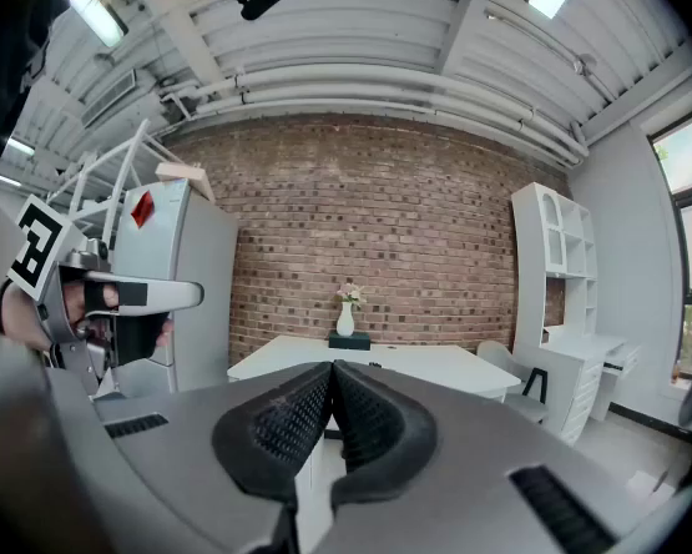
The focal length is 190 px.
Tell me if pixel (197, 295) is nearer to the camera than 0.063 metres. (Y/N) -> N.
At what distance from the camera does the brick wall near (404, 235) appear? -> 1.29 metres.
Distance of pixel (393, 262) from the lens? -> 1.28 metres.
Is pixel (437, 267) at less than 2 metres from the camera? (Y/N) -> Y.
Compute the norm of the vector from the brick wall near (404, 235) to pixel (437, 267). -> 0.33 metres.
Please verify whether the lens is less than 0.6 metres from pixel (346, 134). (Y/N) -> N.
